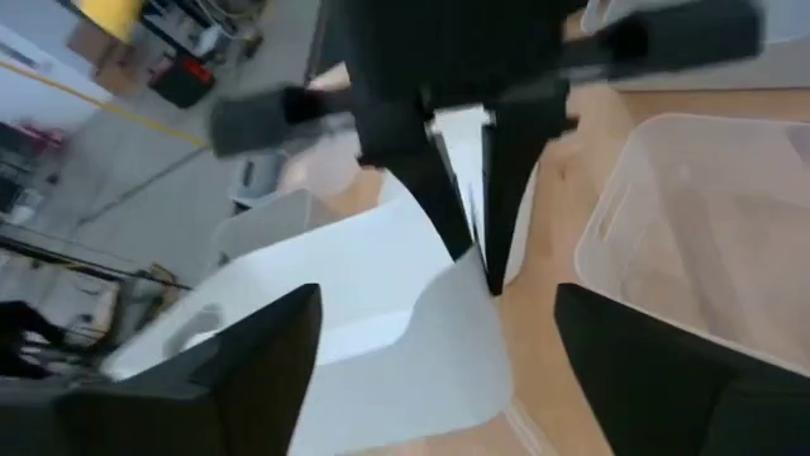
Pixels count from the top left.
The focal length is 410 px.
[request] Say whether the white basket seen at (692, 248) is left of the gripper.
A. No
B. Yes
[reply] A
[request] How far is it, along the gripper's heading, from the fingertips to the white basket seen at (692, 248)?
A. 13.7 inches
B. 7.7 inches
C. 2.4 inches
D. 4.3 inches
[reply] B
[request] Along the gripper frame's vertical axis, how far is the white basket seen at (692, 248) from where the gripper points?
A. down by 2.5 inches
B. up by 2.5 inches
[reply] A
